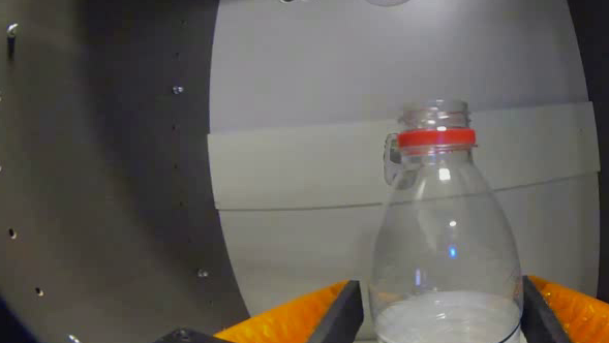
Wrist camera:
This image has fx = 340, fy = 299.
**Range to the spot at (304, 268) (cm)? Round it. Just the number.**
29

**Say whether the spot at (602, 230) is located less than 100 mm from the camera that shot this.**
no

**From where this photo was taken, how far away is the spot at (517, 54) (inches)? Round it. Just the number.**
9

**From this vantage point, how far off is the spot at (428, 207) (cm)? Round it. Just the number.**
11

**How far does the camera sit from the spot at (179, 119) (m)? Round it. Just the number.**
0.26

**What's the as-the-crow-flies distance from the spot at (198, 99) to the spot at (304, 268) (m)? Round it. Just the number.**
0.19

